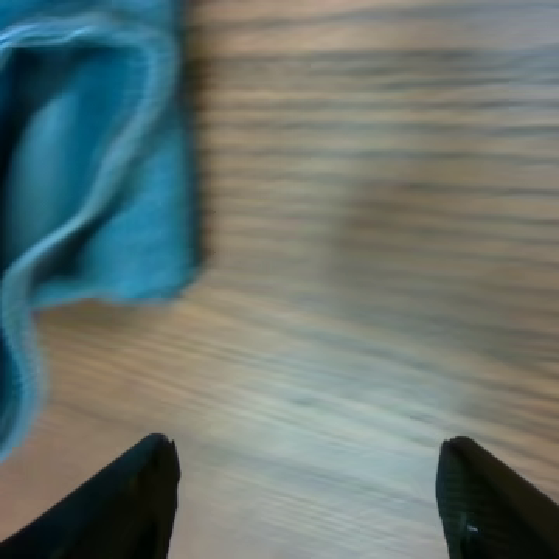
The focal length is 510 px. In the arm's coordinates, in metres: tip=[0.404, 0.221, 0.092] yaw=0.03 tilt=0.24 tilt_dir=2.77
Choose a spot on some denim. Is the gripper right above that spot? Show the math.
Denim: at (5, 208)
Going straight down, the gripper lands at: (366, 287)
Gap right in the image ≈ -0.149 m
Gap up in the image ≈ 0.023 m
Image right, in the arm's axes = (cos(yaw), sin(yaw)) = (cos(0.03), sin(0.03)) = (1.000, 0.030)
Image up, in the arm's axes = (-sin(yaw), cos(yaw)) = (-0.030, 1.000)
Move = gap right × image right + gap up × image up = -0.149 × (1.000, 0.030) + 0.023 × (-0.030, 1.000) = (-0.150, 0.019) m
New position = tip + move = (0.404, 0.221) + (-0.150, 0.019) = (0.254, 0.240) m
Distance to move = √((-0.150)² + 0.019²) = 0.151 m
Lined up (within 0.02 m)? 0.151 ≥ 0.02, so no
